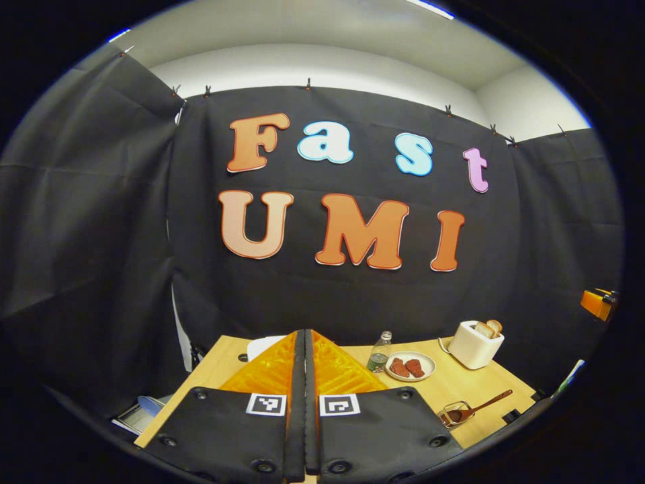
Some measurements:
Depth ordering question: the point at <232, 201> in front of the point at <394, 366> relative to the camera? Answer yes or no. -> No
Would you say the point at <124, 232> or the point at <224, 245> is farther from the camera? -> The point at <224, 245>
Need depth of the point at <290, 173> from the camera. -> ~0.835 m
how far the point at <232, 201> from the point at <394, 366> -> ~0.987 m
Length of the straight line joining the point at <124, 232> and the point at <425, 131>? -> ~1.418 m
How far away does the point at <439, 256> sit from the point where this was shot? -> ~0.867 m
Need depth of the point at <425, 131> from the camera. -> ~0.837 m
